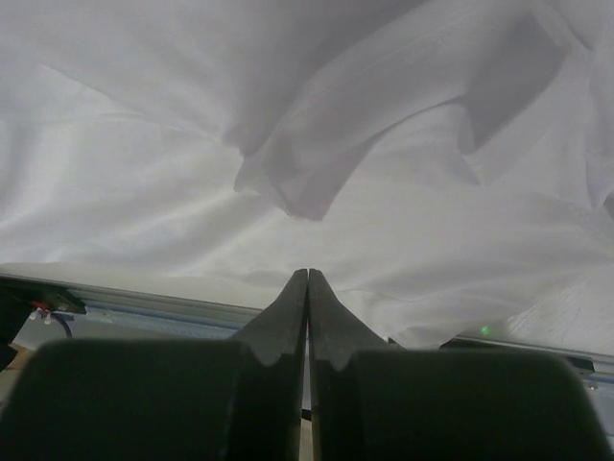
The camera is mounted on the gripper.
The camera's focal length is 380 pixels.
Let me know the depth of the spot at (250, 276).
approx. 13.7 in
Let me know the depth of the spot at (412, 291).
approx. 12.2 in
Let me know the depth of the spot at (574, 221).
approx. 8.2 in
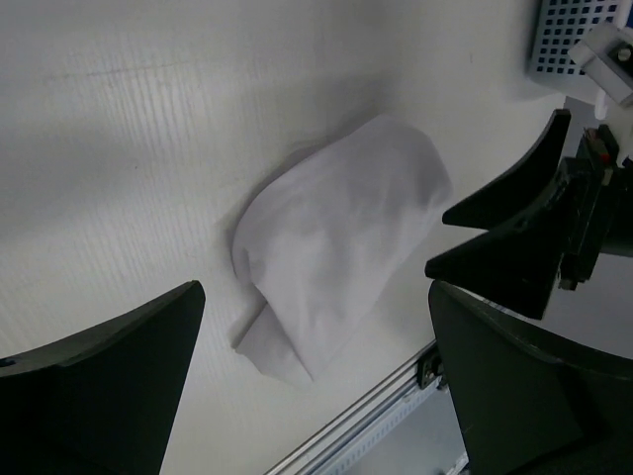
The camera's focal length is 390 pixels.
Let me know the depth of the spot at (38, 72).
approx. 7.8 in
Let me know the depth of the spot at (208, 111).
approx. 10.3 in
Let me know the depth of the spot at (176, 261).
approx. 11.3 in
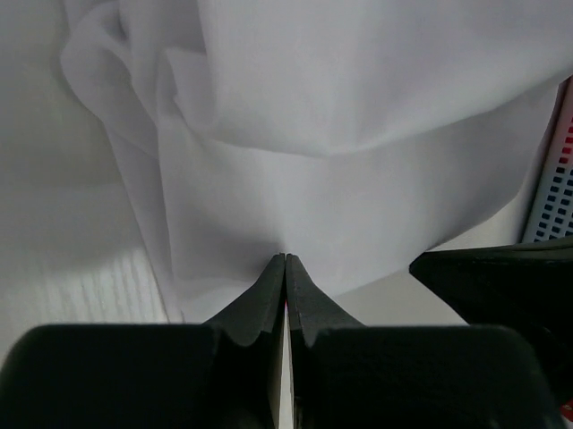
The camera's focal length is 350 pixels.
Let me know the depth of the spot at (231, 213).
approx. 5.6 in
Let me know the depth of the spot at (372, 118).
approx. 5.0 in
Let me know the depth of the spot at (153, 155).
approx. 5.3 in
